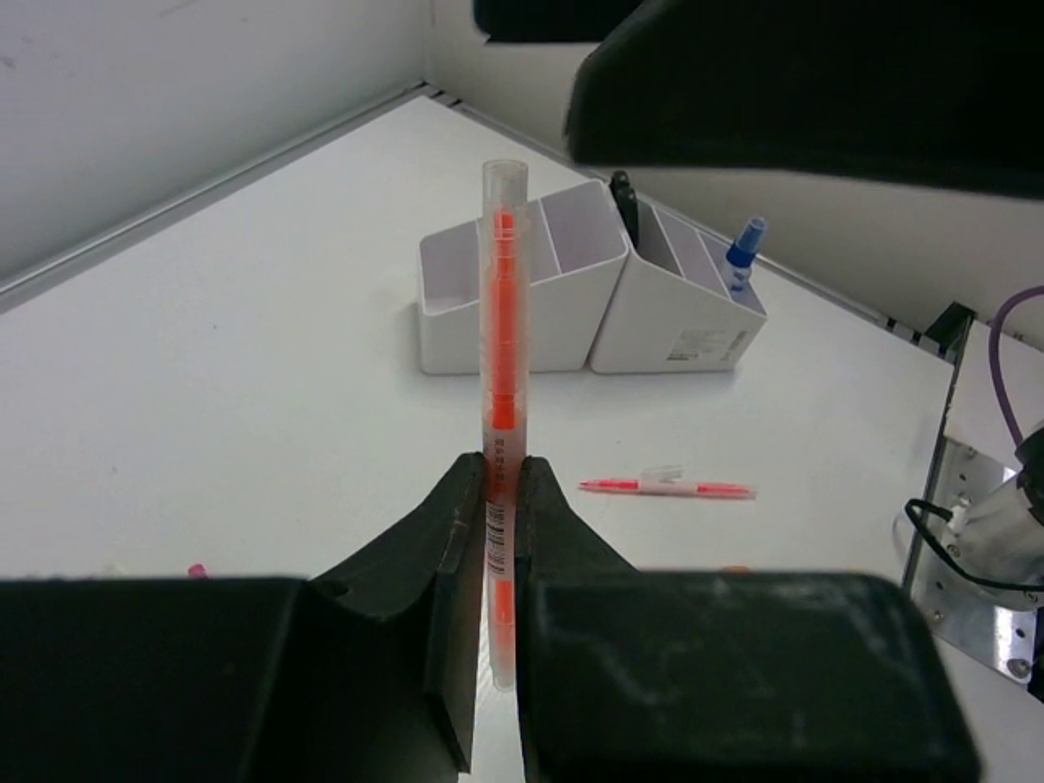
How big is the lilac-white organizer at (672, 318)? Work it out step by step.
True size ~ 13.1 cm
Edge pixels: (667, 371), (711, 236)
Size in the image = sqrt((711 - 667)**2 + (371 - 236)**2) = 142 px
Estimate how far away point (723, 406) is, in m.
0.560
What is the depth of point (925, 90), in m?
0.076
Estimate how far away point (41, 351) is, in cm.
48.2
